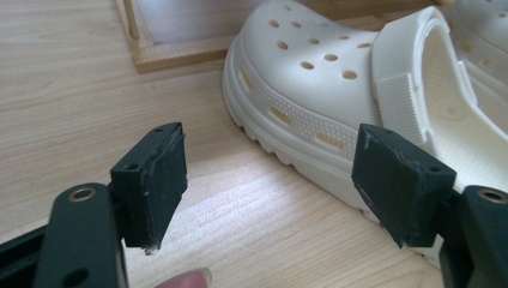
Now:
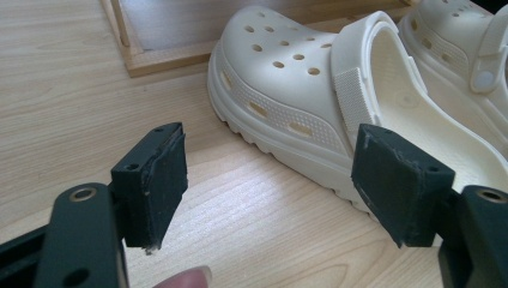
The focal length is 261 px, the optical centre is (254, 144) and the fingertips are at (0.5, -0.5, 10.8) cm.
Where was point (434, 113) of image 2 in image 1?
[485, 127]
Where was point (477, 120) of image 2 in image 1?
out of view
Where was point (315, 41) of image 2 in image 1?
[350, 40]
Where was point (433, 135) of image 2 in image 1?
[480, 152]
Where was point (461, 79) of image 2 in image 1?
[505, 87]
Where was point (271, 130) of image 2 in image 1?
[294, 139]
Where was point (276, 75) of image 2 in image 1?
[304, 77]
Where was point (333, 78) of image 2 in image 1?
[375, 84]
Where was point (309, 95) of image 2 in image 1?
[343, 102]
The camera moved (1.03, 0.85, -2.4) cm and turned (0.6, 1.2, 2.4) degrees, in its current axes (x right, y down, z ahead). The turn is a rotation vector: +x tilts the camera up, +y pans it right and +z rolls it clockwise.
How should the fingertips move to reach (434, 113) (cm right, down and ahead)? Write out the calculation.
In image 1: (485, 127)
Lens distortion: small
With the camera's turn undone = (485, 127) rotated by (-0.6, -1.2, -2.4) degrees = (474, 121)
Shift in x = 474 - 434 = 40 px
Pixels from centre = 474 - 254 = 220 px
Depth = (focal length * move right - pixels from centre * move ahead) / shift = (261 * 1.03 - 220 * (-2.4)) / 40 = (268.83 - (-528)) / 40 = 796.83 / 40 = 19.9 cm
Right of the camera ~ 13.9 cm
Down from the camera ~ -2.4 cm
Offset = (right, down, depth) - fingertips = (13.9, -2.4, 19.9) - (0.5, -0.5, 10.8) = (13.4, -1.9, 9.1) cm
If I closed now, would that point be between the fingertips? no
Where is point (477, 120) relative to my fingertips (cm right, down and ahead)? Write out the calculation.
In image 1: out of view, so can't triangulate
Depth ~ 24.7 cm
Right of the camera ~ 21.4 cm
Down from the camera ~ -2.3 cm
Offset = (right, down, depth) - fingertips = (21.4, -2.3, 24.7) - (0.5, -0.5, 10.8) = (20.9, -1.8, 13.9) cm
If I closed now, would that point be between the fingertips? no
